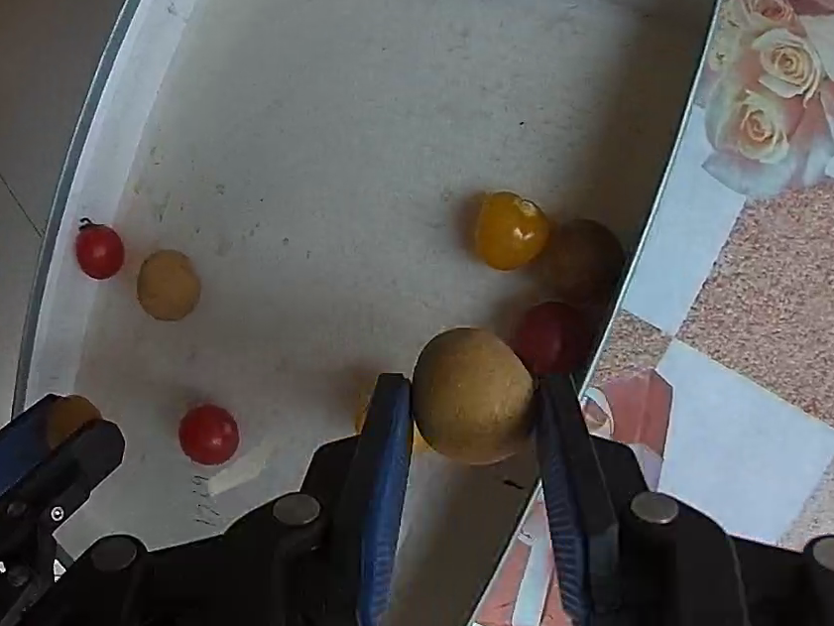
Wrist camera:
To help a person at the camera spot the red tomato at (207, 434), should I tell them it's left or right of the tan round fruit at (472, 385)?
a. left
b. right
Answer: a
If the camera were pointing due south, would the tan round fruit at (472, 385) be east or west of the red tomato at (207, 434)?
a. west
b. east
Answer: a
